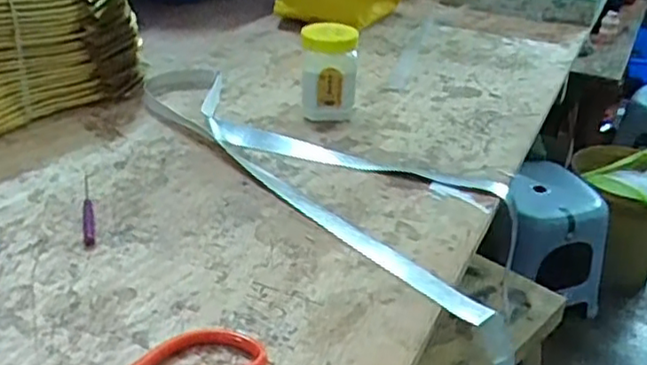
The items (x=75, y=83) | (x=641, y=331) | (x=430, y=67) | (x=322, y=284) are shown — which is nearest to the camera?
(x=322, y=284)

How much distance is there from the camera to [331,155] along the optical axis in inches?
30.05

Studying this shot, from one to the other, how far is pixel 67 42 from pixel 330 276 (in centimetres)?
46.2

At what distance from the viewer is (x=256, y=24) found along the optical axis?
1196mm

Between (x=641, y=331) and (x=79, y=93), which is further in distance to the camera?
(x=641, y=331)

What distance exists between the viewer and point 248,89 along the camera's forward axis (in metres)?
0.936

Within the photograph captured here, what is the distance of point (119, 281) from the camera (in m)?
0.554

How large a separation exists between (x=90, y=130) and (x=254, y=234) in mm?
301

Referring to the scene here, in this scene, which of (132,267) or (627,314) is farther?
(627,314)

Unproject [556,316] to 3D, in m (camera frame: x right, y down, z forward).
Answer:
(0.331, 0.190, 0.942)

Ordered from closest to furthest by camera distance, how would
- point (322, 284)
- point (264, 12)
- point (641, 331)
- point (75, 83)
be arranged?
point (322, 284)
point (75, 83)
point (264, 12)
point (641, 331)

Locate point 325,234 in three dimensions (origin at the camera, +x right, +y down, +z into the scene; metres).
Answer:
(0.002, 0.049, 0.630)

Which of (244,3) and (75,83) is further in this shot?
(244,3)

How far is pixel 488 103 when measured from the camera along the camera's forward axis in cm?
92.1

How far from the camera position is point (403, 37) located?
1137 mm

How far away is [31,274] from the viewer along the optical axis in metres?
0.560

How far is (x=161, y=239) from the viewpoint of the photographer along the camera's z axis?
2.013 ft

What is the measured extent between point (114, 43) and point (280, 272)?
448mm

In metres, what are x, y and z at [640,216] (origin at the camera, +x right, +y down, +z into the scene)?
(0.713, 0.076, 1.494)

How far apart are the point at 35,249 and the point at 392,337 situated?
0.322 meters

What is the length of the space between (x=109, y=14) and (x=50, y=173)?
24.1cm

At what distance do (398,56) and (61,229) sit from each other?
2.055ft

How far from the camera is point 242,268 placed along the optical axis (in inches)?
22.53
